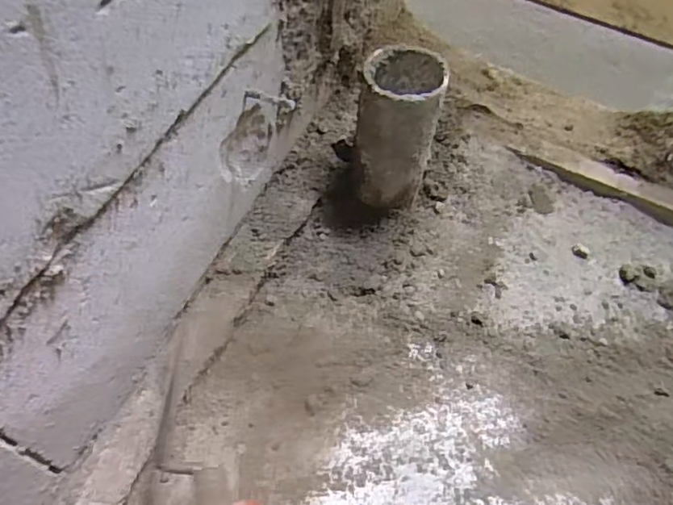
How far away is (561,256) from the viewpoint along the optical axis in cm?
69.9

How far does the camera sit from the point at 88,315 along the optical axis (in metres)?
0.399

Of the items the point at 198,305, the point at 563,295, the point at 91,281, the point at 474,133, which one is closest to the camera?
the point at 91,281

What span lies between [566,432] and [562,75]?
1.598m

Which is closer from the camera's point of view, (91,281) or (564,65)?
(91,281)

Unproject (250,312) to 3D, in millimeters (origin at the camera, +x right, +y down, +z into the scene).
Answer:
(-94, 66, 607)

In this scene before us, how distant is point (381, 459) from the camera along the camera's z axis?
1.810ft

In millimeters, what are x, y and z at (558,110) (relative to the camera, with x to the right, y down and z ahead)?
(333, -213, 832)

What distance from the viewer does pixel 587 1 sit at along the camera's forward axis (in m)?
0.939

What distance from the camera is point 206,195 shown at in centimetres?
49.7

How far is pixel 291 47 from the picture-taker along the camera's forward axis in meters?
0.534

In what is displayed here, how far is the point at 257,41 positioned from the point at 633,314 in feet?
1.725

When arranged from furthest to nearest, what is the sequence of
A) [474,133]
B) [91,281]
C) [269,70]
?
[474,133] → [269,70] → [91,281]

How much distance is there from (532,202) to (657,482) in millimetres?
356

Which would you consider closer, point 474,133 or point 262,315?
point 262,315

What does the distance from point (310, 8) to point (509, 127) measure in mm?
363

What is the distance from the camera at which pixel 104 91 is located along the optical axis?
0.312 metres

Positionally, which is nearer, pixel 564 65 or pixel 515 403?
pixel 515 403

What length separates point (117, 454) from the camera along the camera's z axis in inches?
19.68

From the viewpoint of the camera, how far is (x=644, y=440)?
1.837 feet

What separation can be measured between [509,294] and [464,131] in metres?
0.238

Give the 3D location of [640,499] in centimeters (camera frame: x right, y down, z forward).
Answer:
(29.5, 24.0, 54.0)

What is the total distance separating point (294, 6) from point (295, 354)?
34.2 cm
